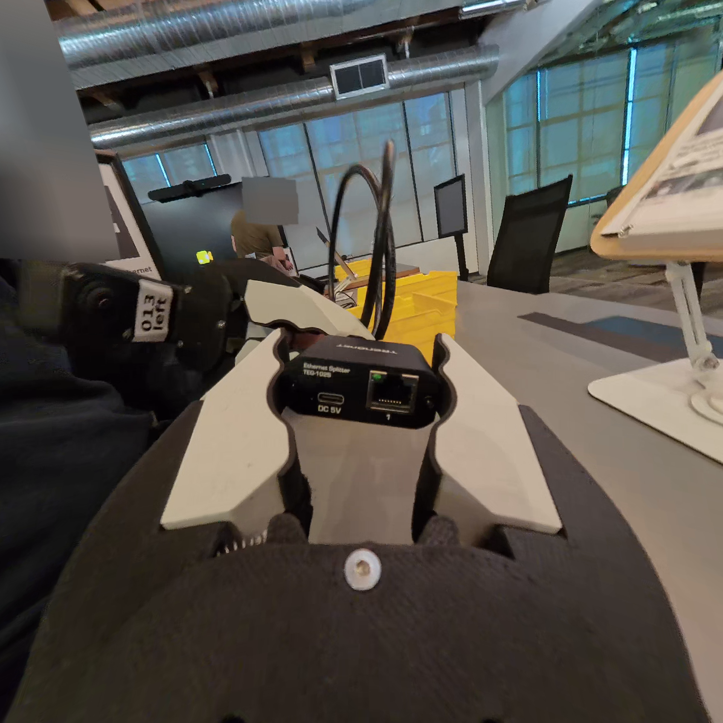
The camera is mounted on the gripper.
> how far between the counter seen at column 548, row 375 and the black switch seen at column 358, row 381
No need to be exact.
17 in
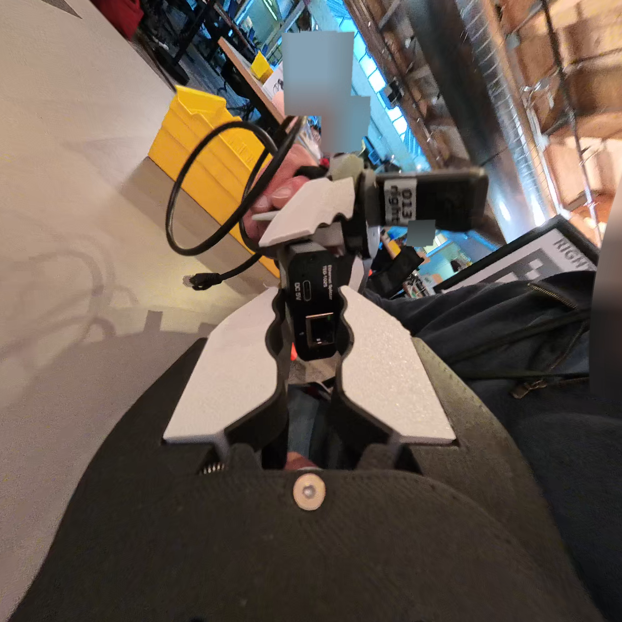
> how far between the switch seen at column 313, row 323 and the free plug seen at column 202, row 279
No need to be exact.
4 in
